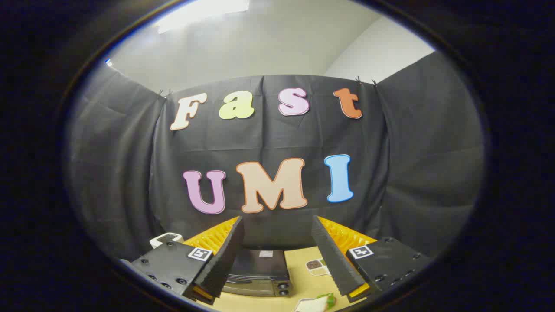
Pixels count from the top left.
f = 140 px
The depth of the spot at pixel x=175, y=226 is 67.5 cm.
Comparing how far the spot at pixel x=248, y=243 and the desk at x=299, y=264 are from the camera, the nearer is the desk at x=299, y=264.
Out of the spot at pixel x=245, y=204 and the spot at pixel x=258, y=93, the one further from the camera is the spot at pixel x=258, y=93.
